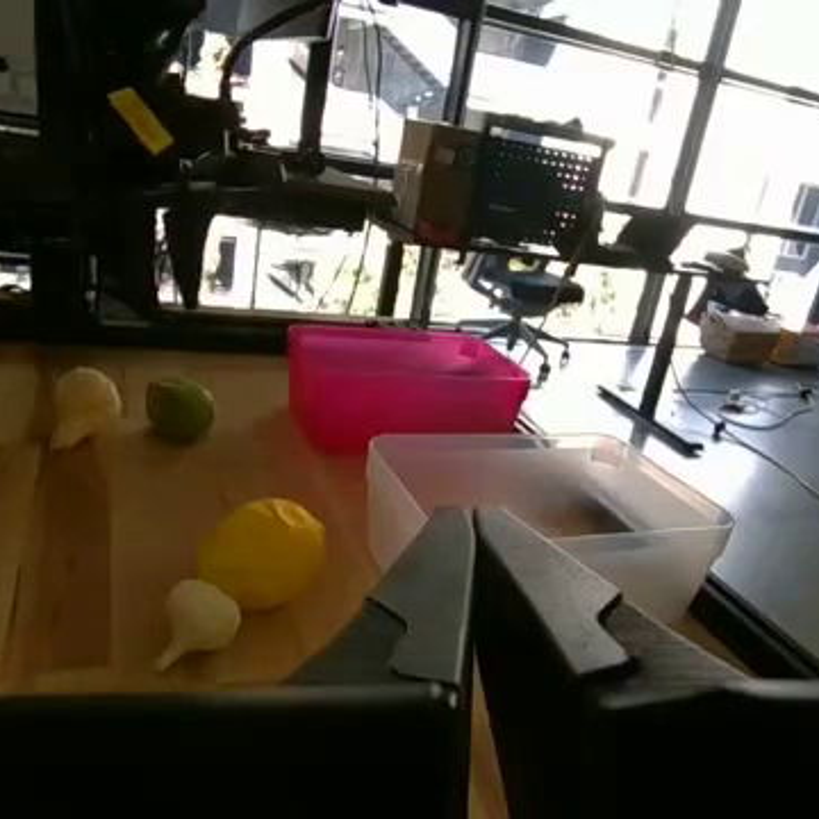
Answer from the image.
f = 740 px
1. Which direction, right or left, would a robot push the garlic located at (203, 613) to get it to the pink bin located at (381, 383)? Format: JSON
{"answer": "right"}
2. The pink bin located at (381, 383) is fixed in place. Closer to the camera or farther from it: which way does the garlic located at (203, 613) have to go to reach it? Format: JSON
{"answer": "farther"}
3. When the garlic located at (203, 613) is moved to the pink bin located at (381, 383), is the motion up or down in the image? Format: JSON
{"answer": "up"}
